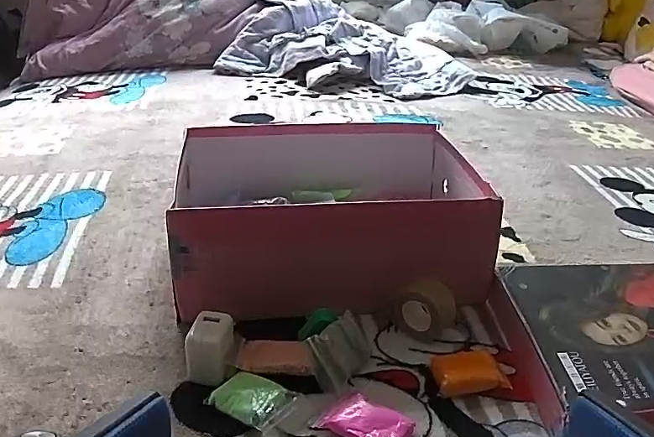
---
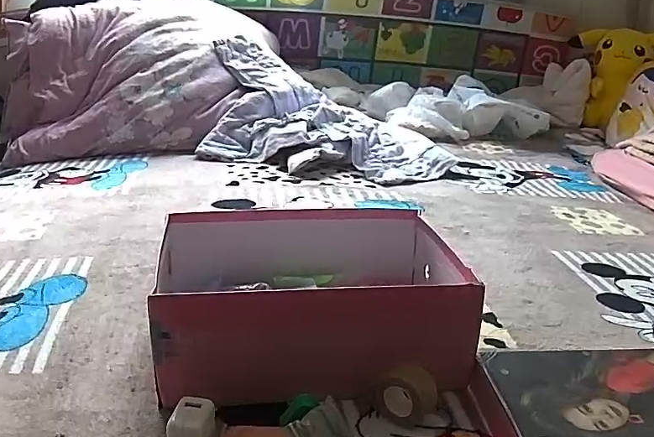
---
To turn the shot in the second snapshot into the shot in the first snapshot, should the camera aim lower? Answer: yes
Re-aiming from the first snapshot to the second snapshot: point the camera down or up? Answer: up
